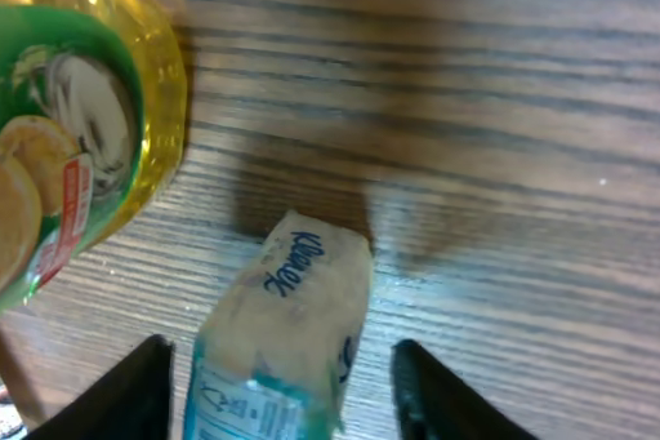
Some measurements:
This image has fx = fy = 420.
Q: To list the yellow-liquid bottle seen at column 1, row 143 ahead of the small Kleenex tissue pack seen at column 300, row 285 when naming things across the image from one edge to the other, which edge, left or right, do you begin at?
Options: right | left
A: left
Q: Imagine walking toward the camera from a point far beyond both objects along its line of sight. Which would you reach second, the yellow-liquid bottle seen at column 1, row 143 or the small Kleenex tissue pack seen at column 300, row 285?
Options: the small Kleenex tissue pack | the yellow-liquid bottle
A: the yellow-liquid bottle
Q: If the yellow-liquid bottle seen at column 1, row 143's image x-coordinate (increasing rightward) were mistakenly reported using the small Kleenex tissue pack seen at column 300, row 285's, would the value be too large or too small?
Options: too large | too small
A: too large
